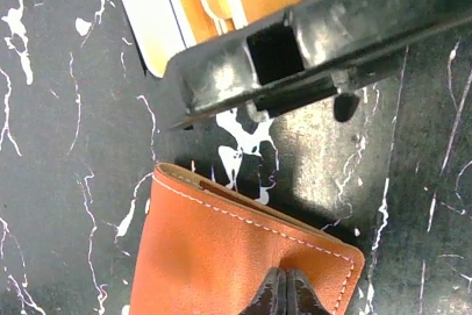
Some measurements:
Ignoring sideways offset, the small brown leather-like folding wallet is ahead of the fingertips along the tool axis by 0.5 in.
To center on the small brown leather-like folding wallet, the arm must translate left.
